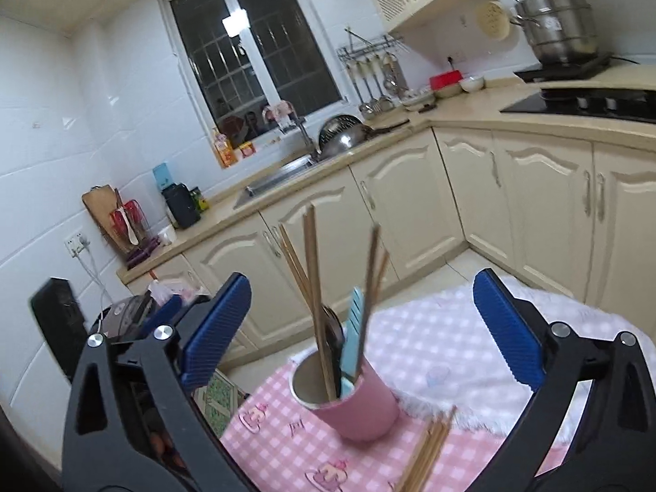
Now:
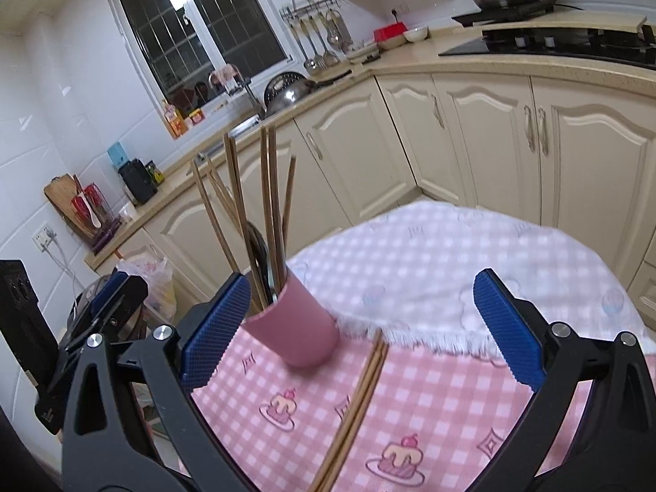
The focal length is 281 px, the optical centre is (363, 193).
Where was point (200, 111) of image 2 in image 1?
[251, 144]
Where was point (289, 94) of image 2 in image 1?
[345, 139]
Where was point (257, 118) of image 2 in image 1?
[309, 158]
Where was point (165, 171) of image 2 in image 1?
[210, 199]
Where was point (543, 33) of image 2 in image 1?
[603, 94]
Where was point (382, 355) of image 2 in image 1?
[441, 435]
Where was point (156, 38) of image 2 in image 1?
[209, 64]
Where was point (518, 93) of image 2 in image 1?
[579, 157]
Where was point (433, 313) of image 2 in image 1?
[496, 398]
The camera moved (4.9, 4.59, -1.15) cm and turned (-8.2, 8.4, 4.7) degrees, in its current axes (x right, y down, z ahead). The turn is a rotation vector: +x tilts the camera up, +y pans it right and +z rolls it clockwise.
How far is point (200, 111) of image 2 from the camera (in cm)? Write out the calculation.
Match in image 1: (251, 144)
Lens distortion: too large to triangulate
Depth ≈ 143.4 cm
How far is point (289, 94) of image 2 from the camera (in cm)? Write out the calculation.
Match in image 1: (345, 139)
Lens distortion: too large to triangulate
Depth ≈ 124.7 cm
